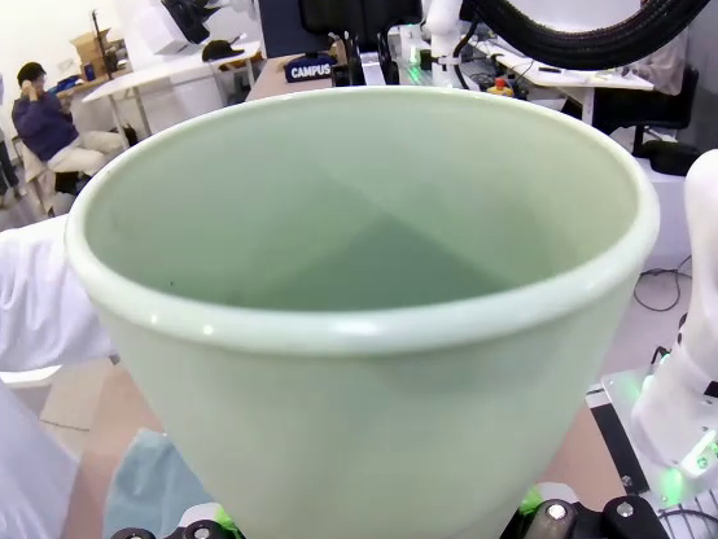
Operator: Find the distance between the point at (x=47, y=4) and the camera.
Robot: The camera is separated from the point at (x=47, y=4) by 2.88 m.
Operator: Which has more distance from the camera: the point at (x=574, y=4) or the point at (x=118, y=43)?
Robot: In terms of distance to the camera, between the point at (x=118, y=43) and the point at (x=574, y=4) the larger belongs to the point at (x=118, y=43).
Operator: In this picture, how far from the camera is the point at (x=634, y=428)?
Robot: Seen from the camera, the point at (x=634, y=428) lies at a depth of 0.56 m.
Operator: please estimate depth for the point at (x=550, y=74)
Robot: The point at (x=550, y=74) is at a depth of 1.72 m.
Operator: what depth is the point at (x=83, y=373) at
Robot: The point at (x=83, y=373) lies at roughly 1.90 m from the camera.
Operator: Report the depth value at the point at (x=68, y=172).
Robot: The point at (x=68, y=172) is at a depth of 2.73 m.
